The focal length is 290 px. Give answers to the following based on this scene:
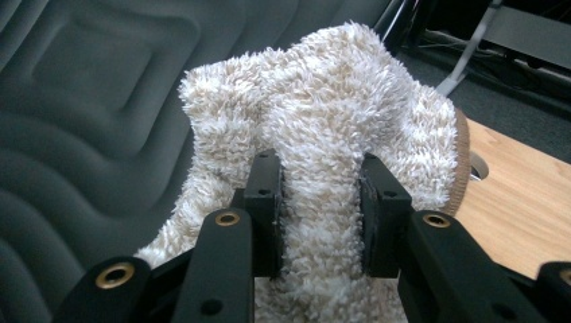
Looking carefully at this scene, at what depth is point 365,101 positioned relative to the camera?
113 millimetres

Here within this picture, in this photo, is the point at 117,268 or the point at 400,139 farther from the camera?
the point at 400,139

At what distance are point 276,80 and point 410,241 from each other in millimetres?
85

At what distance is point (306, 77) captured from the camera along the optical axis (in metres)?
0.120

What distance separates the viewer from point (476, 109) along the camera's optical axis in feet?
4.551

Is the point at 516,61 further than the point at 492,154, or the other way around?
the point at 516,61

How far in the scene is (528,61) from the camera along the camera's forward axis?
5.272ft

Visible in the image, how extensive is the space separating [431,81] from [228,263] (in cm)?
171.4

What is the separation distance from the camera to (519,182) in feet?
1.046

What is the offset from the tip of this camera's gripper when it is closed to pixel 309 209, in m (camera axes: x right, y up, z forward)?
(-0.001, -0.007, -0.019)

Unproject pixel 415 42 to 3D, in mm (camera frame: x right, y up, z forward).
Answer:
(710, 649, 1573)

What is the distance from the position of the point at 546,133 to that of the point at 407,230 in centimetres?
168.4

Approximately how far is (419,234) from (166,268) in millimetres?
58

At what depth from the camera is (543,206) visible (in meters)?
0.299

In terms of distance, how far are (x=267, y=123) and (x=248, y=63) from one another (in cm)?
3.5

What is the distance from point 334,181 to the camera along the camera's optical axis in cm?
9.5

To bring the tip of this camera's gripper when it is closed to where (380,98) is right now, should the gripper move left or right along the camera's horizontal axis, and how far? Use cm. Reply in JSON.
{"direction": "right", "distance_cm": 3.0}

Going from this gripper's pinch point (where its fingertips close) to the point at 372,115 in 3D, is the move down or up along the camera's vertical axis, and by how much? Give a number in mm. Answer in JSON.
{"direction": "up", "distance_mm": 26}

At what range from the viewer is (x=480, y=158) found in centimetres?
33.9

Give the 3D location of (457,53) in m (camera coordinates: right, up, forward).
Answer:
(1.026, 0.648, 1.722)

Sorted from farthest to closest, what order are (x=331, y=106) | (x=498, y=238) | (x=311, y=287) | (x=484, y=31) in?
(x=484, y=31) > (x=498, y=238) > (x=331, y=106) > (x=311, y=287)

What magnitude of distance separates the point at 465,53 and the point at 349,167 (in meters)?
1.659

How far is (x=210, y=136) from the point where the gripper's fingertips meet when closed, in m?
0.047

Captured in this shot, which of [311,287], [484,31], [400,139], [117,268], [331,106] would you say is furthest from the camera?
[484,31]

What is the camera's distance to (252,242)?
66 millimetres

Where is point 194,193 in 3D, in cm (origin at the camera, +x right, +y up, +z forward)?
(-3.8, -1.3, 12.2)

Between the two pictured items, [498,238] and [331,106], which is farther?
[498,238]
